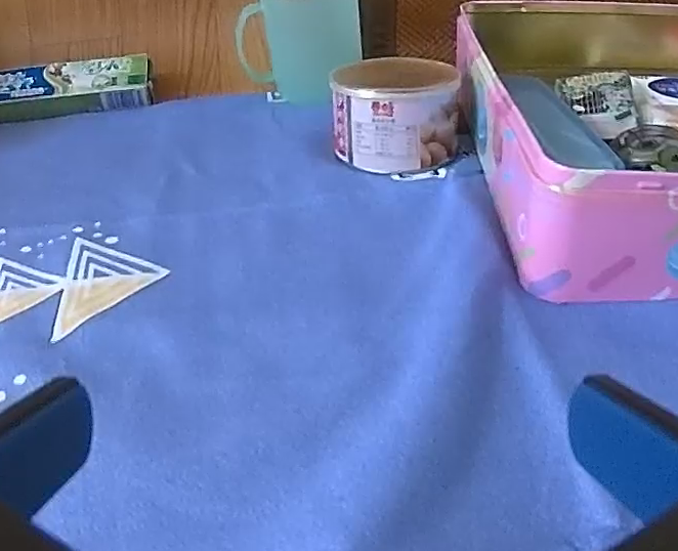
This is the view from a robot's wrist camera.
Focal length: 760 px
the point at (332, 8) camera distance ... 22.2 in.
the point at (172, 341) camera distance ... 13.1 in.
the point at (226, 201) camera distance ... 17.6 in.
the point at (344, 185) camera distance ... 17.9 in.
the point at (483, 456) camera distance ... 10.7 in.
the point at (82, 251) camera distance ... 15.8 in.
